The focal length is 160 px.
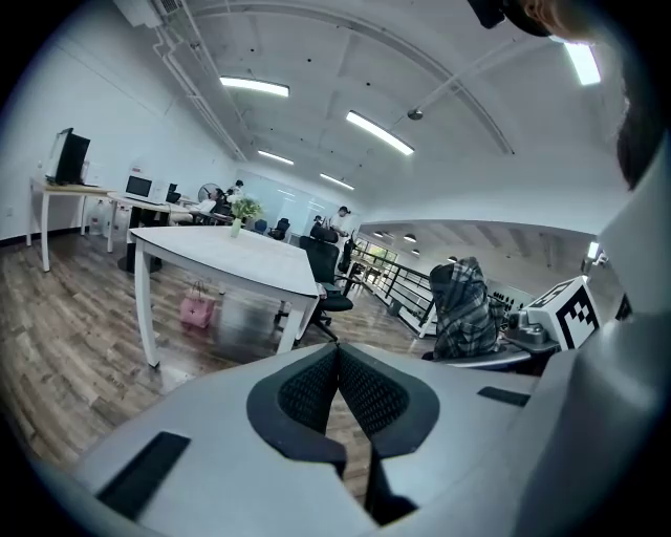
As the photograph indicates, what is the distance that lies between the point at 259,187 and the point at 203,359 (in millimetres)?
5550

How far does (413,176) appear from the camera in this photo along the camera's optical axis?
3.624m

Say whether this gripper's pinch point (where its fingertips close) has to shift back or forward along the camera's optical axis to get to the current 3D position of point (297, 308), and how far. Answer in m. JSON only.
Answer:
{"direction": "forward", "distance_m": 0.406}

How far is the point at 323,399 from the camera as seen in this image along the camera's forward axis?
82mm

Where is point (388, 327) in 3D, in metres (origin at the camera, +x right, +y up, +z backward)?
(0.837, -0.917, -2.326)

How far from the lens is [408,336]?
7.297ft

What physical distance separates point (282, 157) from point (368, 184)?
3063mm

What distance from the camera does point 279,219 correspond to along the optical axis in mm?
5181

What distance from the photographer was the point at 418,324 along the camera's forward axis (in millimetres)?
2456

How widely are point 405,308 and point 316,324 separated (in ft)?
7.003

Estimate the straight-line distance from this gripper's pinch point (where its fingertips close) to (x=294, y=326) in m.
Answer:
0.475

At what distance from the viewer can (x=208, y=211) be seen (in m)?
2.185

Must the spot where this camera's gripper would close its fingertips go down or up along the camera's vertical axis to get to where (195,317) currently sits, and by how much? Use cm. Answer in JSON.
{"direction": "down", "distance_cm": 29.7}

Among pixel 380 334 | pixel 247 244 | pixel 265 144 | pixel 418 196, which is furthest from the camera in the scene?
pixel 265 144

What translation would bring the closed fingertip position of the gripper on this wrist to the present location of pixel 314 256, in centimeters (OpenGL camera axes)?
(-24.0, 19.6, -162.9)

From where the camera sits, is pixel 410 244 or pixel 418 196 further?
pixel 410 244

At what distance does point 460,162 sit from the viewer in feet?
7.477

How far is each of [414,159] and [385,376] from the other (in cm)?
448.7

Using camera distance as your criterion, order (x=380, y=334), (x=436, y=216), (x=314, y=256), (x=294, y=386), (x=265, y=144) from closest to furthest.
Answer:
(x=294, y=386) < (x=314, y=256) < (x=380, y=334) < (x=436, y=216) < (x=265, y=144)

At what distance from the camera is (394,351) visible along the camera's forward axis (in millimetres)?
1669

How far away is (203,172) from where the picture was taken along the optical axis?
3.196m

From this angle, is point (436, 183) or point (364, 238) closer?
point (436, 183)

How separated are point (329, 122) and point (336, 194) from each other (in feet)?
8.225

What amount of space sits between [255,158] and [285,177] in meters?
1.317

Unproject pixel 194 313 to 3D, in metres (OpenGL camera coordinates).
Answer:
(-1.015, -0.317, -0.903)

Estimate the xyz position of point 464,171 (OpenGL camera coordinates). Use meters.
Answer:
(2.455, 1.852, -2.208)

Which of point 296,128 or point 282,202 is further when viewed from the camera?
point 282,202
